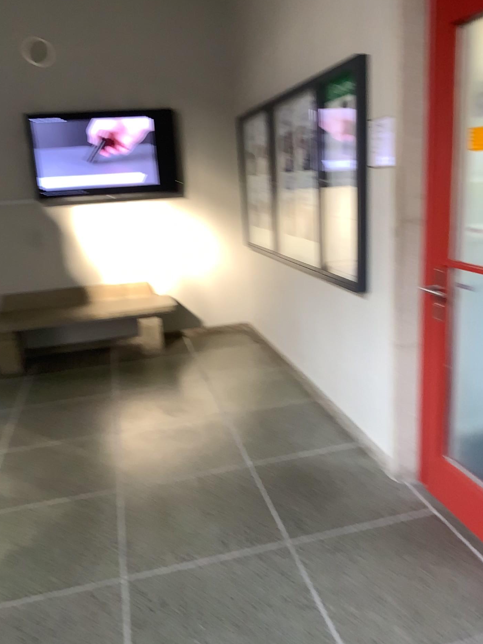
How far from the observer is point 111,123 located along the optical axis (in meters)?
4.80

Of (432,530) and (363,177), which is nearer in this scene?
(432,530)

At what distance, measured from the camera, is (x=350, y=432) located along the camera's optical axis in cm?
324

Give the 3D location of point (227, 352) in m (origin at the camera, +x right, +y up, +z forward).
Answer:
(-0.13, -0.27, 4.84)

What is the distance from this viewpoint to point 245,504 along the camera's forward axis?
2.60 m

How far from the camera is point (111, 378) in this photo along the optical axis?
14.5 ft

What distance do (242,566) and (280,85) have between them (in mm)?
3048

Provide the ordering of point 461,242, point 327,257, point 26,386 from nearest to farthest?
point 461,242 < point 327,257 < point 26,386

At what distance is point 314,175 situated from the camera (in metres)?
3.30

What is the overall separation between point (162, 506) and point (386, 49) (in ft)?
7.60

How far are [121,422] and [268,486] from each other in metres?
1.27

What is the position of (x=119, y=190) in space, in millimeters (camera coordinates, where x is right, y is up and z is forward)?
(-1097, 1178, 4931)

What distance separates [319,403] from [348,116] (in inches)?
71.9

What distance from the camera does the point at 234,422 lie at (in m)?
3.51

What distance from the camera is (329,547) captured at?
2.27 metres

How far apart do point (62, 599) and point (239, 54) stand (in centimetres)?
453

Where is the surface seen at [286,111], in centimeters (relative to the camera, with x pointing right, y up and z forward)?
(30, 142, 369)

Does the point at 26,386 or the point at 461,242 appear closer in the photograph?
the point at 461,242

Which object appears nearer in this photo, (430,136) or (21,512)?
(430,136)

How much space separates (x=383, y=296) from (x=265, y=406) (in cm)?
135

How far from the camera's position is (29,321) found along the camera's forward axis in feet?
15.4

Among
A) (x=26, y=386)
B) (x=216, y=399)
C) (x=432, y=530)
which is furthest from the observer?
(x=26, y=386)

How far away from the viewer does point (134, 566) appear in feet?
7.35
